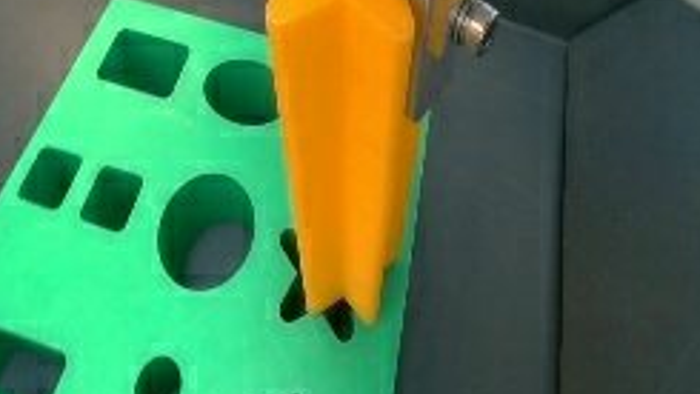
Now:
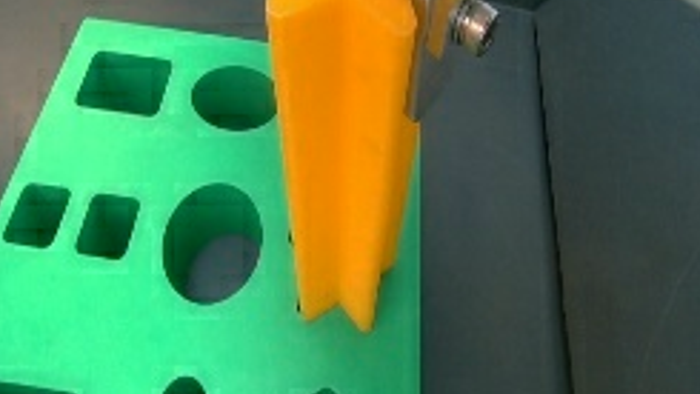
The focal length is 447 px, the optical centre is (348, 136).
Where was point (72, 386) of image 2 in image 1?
[62, 345]
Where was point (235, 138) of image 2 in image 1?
[239, 131]
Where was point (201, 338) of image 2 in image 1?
[184, 321]
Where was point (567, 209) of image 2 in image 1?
[576, 254]
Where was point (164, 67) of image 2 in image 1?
[182, 51]
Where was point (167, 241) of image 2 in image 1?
[165, 220]
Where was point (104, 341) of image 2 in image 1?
[95, 307]
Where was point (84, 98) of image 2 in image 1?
[105, 73]
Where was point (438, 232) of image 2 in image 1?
[438, 255]
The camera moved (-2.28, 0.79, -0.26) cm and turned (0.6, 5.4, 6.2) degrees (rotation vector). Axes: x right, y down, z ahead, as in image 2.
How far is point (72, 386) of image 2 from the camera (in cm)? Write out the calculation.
Match in image 1: (62, 345)
Lens distortion: small, but non-square pixels can throw off triangulation
Depth ≈ 20.3 cm
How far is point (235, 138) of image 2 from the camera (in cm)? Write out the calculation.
Match in image 1: (239, 131)
Lens distortion: small
Without the rotation = (239, 131) rotated by (-0.6, -5.4, -6.2) degrees = (194, 150)
Parallax in x = 194 − 235 = -41 px
Pixels from centre = 194 − 348 = -154 px
Depth = (focal length × move right − pixels from centre × move ahead) / parallax = (447 × (-2.28) − (-154) × (-0.26)) / (-41) = (-1019.16 − 40.04) / (-41) = -1059.2 / (-41) = 25.8 cm
